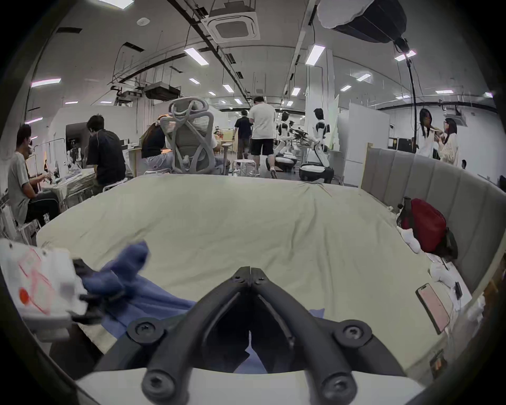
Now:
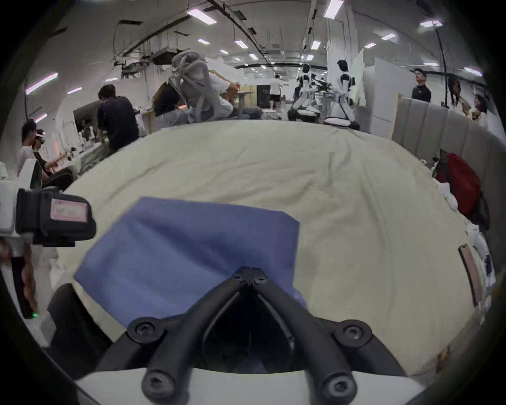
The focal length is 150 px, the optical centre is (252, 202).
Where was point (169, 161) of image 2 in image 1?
[157, 223]
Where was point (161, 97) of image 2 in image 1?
[149, 138]
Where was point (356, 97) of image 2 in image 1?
[330, 143]
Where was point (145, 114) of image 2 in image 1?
[131, 150]
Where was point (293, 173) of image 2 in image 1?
[262, 248]
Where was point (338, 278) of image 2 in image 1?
hidden
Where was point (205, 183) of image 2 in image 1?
[192, 256]
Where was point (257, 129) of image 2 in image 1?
[236, 191]
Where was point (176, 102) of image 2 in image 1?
[162, 146]
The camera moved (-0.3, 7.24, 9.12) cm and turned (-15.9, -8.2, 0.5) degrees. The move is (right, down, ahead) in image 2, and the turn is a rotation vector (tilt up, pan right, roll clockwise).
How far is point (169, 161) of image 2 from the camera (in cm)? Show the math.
Match in image 1: (157, 223)
Lens distortion: too large to triangulate
Depth by eye ≈ 41.3 cm
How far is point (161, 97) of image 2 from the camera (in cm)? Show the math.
Match in image 1: (149, 138)
Lens distortion: too large to triangulate
Depth by eye ≈ 121.2 cm
